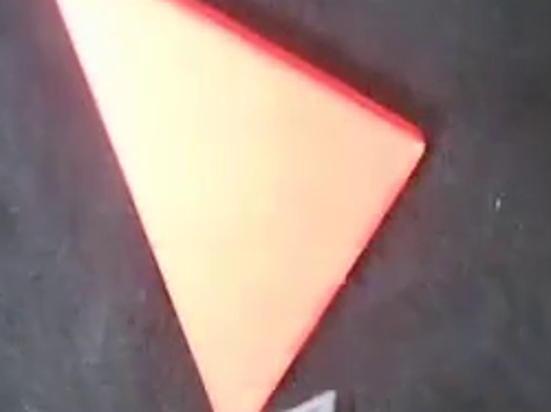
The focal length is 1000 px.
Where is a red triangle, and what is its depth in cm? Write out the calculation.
Pixel: (228, 164)
Edges: (124, 179), (356, 89)
Apparent size = sqrt((356 - 124)^2 + (179 - 89)^2) = 249 px
True size: about 4.1 cm
Distance = focal length * true size / apparent size = 1000 * 4.1 / 249 = 16.5 cm
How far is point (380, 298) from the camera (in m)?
0.178
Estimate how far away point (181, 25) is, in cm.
15.4
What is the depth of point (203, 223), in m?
0.169
